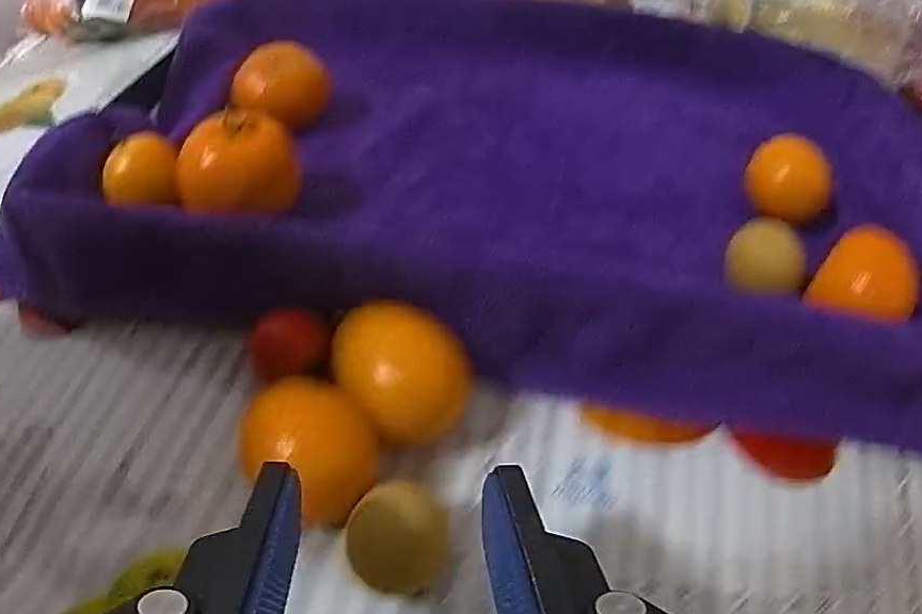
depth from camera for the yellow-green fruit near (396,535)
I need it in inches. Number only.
5.4

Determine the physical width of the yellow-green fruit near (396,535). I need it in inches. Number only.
1.0

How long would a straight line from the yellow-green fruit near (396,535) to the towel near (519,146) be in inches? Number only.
7.0

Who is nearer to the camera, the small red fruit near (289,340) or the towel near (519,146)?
small red fruit

